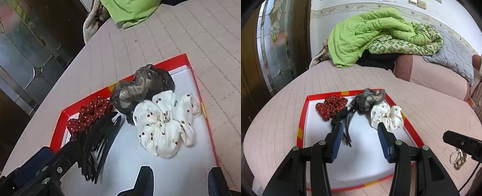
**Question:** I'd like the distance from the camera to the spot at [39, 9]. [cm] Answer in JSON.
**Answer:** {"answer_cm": 96.2}

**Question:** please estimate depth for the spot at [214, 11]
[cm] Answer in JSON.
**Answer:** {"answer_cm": 43.3}

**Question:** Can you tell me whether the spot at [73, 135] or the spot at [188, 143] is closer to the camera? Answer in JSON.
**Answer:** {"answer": "spot at [188, 143]"}

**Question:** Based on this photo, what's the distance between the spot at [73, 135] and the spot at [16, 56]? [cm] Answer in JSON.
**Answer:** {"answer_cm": 74.9}

